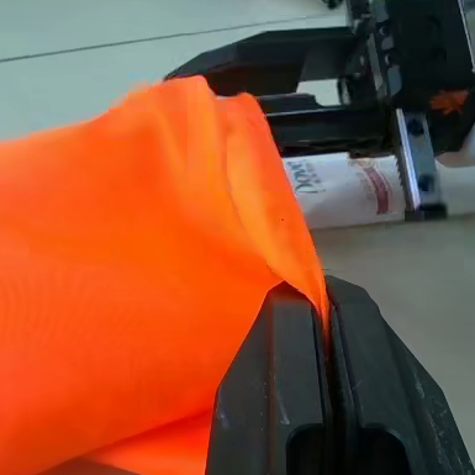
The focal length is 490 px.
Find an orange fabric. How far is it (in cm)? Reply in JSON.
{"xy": [73, 278], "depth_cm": 11.9}
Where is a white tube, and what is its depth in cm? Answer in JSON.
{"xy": [342, 191], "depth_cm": 23.7}
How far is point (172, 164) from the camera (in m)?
0.133
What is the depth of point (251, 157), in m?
0.110
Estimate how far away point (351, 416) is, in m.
0.062
